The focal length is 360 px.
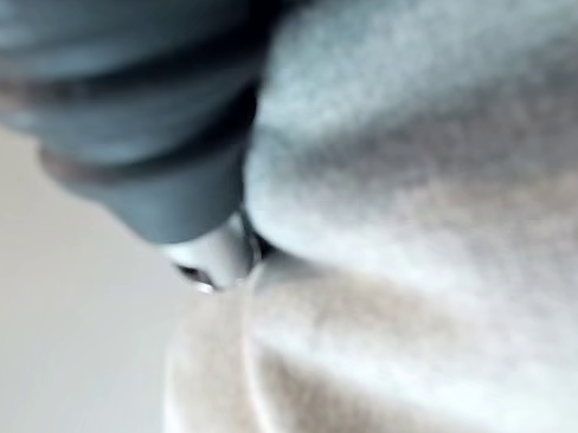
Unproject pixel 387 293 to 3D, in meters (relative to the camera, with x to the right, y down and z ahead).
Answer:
(0.019, 0.015, 0.072)

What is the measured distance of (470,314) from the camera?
0.219ft

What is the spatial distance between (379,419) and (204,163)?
0.07 meters

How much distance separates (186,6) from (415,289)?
0.06 metres

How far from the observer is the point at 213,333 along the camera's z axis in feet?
0.32

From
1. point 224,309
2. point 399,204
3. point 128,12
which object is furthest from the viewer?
point 224,309

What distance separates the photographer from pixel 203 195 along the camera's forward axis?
0.07 metres

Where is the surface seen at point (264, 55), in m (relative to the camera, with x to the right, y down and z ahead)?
(-0.004, -0.029, 0.063)

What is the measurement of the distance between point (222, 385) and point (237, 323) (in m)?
0.02

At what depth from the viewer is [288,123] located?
0.226 ft

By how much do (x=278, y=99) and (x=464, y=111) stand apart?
0.04 meters

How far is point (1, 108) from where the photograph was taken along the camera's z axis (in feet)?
0.19

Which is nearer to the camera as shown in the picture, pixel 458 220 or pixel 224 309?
pixel 458 220

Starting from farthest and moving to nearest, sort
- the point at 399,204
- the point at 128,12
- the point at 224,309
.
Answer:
1. the point at 224,309
2. the point at 399,204
3. the point at 128,12

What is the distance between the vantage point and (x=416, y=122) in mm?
68

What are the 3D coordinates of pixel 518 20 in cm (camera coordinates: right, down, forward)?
(3.9, -3.3, 6.2)

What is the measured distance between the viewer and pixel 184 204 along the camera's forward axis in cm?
6.9

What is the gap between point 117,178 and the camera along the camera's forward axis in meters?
0.06

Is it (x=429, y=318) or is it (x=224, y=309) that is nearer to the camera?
(x=429, y=318)

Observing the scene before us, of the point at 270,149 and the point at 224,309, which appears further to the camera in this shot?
the point at 224,309

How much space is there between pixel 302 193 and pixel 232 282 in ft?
0.11

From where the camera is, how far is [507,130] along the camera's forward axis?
66 millimetres

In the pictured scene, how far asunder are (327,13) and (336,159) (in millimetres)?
26
